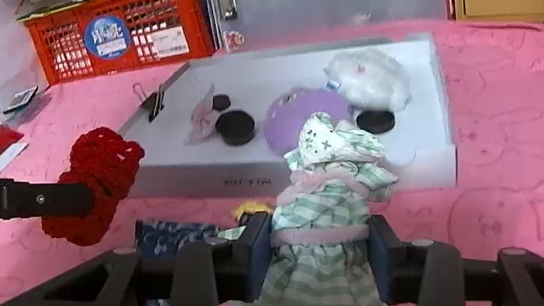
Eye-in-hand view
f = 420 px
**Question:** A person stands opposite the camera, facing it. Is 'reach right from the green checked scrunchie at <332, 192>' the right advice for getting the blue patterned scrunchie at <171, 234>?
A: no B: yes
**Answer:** B

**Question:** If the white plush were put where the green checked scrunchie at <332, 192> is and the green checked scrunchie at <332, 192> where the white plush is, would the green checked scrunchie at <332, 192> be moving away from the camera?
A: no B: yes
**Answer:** B

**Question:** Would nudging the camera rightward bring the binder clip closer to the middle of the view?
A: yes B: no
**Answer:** B

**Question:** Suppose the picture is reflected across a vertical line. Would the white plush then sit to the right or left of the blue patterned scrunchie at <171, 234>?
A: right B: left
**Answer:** B

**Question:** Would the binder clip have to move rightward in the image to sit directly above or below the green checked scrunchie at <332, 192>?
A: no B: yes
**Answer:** B

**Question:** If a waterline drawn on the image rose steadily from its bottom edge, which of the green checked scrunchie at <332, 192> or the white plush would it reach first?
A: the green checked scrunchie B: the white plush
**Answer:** A

